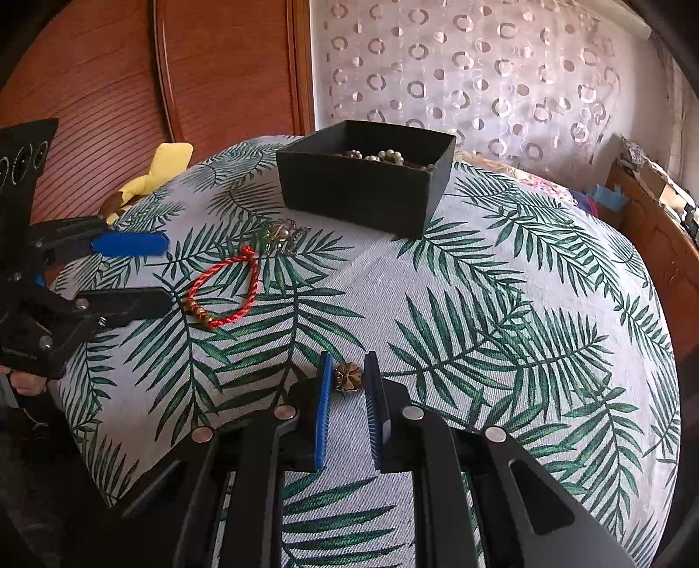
Between the surface at [520, 475] and the small gold bead at [347, 376], what's closest to the camera?
The surface at [520, 475] is the nearer one.
For this photo, is the leaf-print bedspread at [502, 306] or the surface at [331, 243] closer to the camera?
The leaf-print bedspread at [502, 306], it seems.
From the camera, how far is the surface at [296, 435]? A rough figure will do.
The depth is 7 cm.
Compare the depth of the surface at [310, 259] and the surface at [413, 315]; which is closer to the camera?
Looks like the surface at [413, 315].
How far is the leaf-print bedspread at [502, 306] from the surface at [520, 475]? A rough figure will do.
12 cm or so.
Tell me if the surface at [481, 233] is nearer to the camera than 30 cm. (yes/no)
yes
At what distance from the camera does the surface at [145, 153] appear? A rough figure will do.
It's 61 cm away.
how far the small gold bead at [347, 376] from the surface at [310, 259]
A rough figure will do.
I'd say 9 cm.
